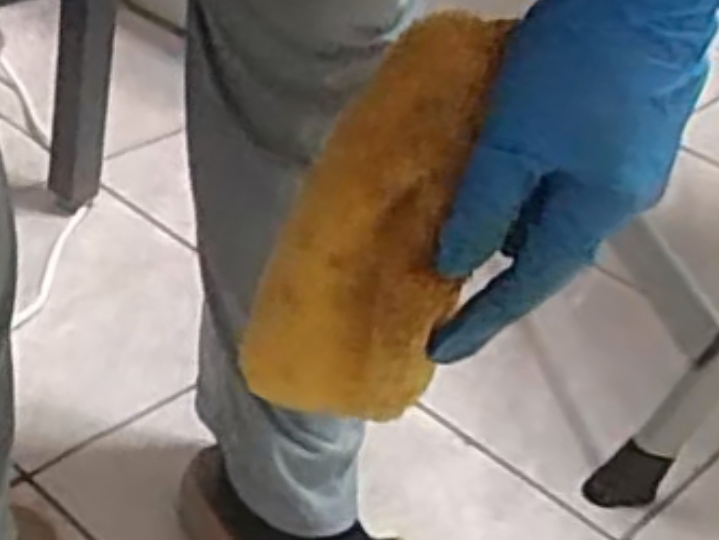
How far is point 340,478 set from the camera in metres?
0.77

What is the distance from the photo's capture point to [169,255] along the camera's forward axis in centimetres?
107.3

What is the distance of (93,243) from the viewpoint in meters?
1.08

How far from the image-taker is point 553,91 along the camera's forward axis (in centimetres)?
40.7

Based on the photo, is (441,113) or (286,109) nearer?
(441,113)

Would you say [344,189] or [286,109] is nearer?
[344,189]

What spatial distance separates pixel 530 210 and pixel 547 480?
584 millimetres

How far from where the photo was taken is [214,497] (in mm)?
806

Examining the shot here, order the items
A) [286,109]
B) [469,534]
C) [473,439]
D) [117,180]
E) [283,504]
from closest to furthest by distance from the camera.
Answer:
[286,109]
[283,504]
[469,534]
[473,439]
[117,180]

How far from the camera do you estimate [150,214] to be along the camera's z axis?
1.10 m

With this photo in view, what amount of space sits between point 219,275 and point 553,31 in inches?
12.32

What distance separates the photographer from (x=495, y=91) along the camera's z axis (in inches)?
16.37

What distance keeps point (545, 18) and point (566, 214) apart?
0.208ft

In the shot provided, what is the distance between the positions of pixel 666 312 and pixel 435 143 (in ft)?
1.89

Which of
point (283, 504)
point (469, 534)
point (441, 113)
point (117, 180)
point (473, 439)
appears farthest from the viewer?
point (117, 180)

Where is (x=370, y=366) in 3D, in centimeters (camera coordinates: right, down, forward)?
(0.3, 3.6, 46.8)

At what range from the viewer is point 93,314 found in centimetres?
100.9

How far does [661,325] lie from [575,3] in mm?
586

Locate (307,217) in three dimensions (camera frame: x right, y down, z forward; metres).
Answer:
(-0.020, -0.020, 0.458)

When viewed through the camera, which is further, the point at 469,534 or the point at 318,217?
the point at 469,534

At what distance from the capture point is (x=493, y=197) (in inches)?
16.39

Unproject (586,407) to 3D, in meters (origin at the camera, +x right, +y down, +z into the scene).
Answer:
(0.167, 0.105, 0.985)

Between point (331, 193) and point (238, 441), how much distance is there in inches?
13.18
